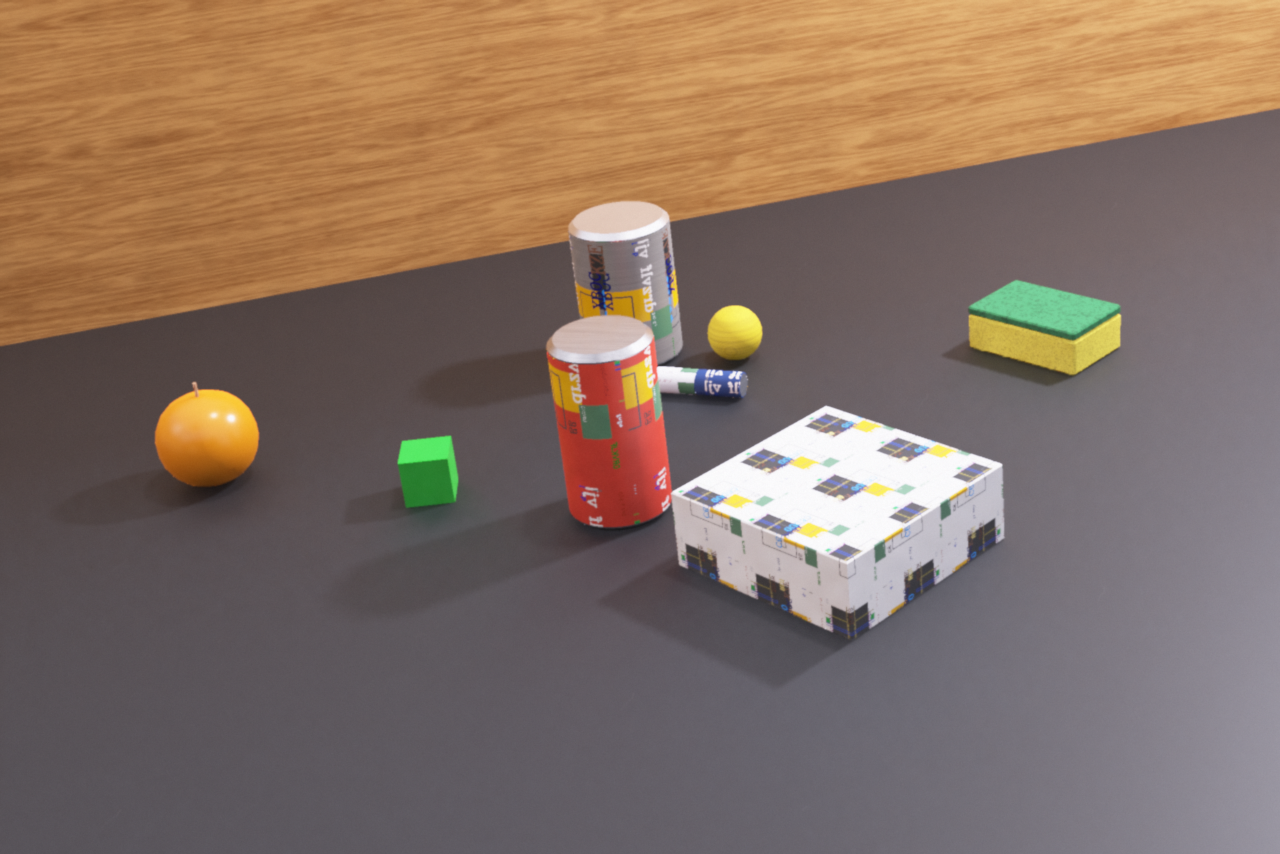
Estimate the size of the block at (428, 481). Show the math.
Physical size ≈ 4.3 cm
Edges: (424, 439), (431, 504)
Size in the image = sqrt((431 - 424)^2 + (504 - 439)^2) = 65 px
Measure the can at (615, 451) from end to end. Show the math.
Physical size ≈ 13.4 cm
Edges: (596, 316), (626, 529)
Size in the image = sqrt((626 - 596)^2 + (529 - 316)^2) = 215 px
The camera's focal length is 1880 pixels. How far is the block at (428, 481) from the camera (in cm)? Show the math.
Distance from the camera = focal length * physical size / size in the image = 1880 * 4.3 / 65 = 124.4 cm
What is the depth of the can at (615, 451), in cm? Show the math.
Distance from the camera = focal length * physical size / size in the image = 1880 * 13.4 / 215 = 117.2 cm
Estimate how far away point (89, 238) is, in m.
1.582
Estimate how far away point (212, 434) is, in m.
1.262
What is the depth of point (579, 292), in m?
1.381
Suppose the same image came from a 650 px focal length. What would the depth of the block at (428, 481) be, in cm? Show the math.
Distance from the camera = focal length * physical size / size in the image = 650 * 4.3 / 65 = 43.0 cm
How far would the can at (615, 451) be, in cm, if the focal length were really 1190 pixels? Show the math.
Distance from the camera = focal length * physical size / size in the image = 1190 * 13.4 / 215 = 74.2 cm
